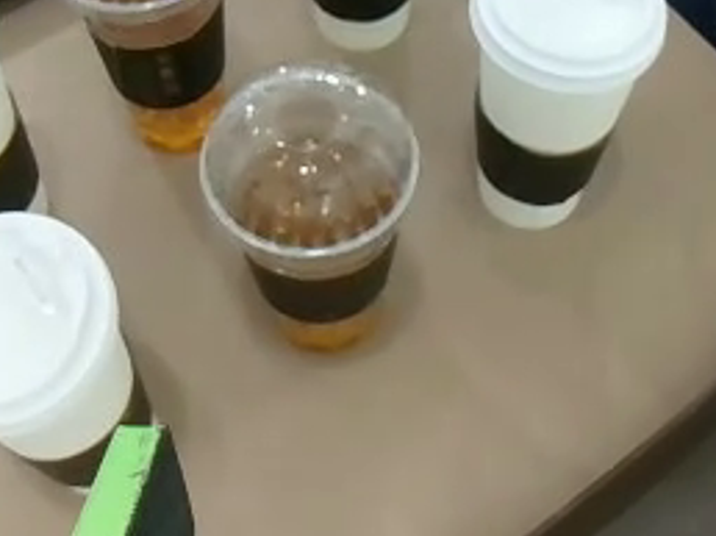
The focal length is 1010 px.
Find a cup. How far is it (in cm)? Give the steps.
Location: (564, 9)
Endpoints: (481, 82), (642, 74)
Size in pixels = √((642 - 481)² + (82 - 74)²) = 161 px
Real size ≈ 7.7 cm
Depth = focal length · real size / size in pixels = 1010 · 7.7 / 161 = 48.3 cm
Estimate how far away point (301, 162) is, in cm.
40.3
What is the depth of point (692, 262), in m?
0.57
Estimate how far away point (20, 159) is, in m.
0.49
